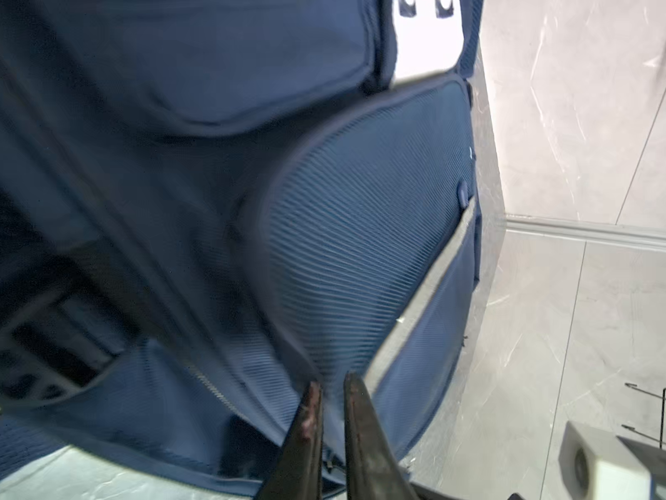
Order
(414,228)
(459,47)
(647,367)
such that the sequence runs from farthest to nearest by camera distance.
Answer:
(647,367), (459,47), (414,228)

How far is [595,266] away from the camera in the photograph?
27.93 inches

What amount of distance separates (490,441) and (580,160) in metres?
0.624

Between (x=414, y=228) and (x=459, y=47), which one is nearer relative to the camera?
(x=414, y=228)

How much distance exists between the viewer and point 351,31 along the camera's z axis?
0.321ft

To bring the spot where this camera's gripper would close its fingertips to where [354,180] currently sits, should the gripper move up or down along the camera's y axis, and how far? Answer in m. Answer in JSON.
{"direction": "up", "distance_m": 0.071}

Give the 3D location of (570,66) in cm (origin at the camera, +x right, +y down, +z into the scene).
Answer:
(36.9, -26.7, 41.9)

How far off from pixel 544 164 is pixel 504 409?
1.799 feet

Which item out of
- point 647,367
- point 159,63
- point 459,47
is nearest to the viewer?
point 159,63

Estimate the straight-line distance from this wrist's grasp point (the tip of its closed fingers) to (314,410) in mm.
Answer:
20

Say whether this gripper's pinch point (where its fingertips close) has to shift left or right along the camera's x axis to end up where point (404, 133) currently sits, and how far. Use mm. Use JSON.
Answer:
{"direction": "right", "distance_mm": 32}

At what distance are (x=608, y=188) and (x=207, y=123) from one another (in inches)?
32.18

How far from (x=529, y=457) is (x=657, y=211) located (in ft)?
1.899

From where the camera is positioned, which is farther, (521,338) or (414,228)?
(521,338)

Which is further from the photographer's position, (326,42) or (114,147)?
(326,42)

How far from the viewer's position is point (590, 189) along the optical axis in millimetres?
608

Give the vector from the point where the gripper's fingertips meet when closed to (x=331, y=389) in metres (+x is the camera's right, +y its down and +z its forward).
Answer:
(-0.001, 0.005, 0.017)

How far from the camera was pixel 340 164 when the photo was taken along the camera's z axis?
0.310 feet

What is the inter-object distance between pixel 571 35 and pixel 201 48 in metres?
0.548

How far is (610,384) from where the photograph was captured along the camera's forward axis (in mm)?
622

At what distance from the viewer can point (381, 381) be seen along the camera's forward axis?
131 mm

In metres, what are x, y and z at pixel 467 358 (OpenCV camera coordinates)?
(0.325, 0.242, 0.679)

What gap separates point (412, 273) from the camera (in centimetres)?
14.7

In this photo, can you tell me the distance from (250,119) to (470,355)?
762 millimetres

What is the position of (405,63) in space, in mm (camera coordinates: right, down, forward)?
(35, -83, 129)

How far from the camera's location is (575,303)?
27.67 inches

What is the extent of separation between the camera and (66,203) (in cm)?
6.3
